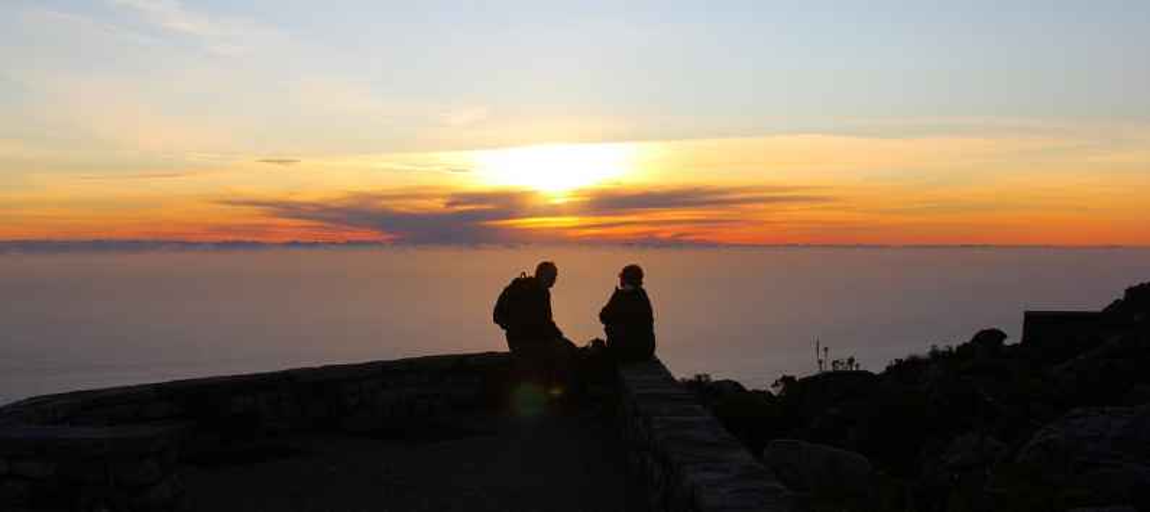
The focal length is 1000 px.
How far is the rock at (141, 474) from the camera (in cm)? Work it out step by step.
Edges: (113, 478), (163, 469)
Real size ~ 28.9 cm
Size in pixels = sqrt((163 - 113)**2 + (478 - 469)**2) = 51 px
Depth = focal length * real size / size in pixels = 1000 * 28.9 / 51 = 566.7 cm
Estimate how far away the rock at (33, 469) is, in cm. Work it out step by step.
Edges: (6, 468), (54, 470)
Real size ~ 27.7 cm
Size in pixels = sqrt((54 - 6)**2 + (470 - 468)**2) = 48 px
Depth = focal length * real size / size in pixels = 1000 * 27.7 / 48 = 577.1 cm
